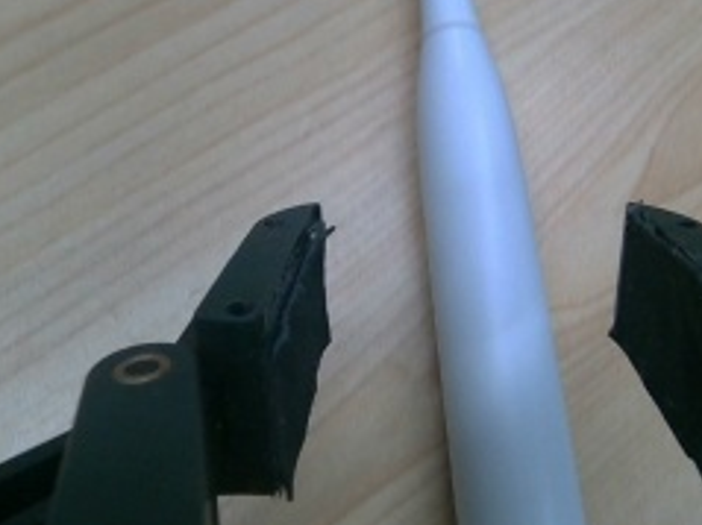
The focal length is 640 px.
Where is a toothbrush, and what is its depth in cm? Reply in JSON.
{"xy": [512, 453], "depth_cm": 12.5}
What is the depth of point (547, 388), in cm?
13.2
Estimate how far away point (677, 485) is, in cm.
14.6
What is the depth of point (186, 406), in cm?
6.1
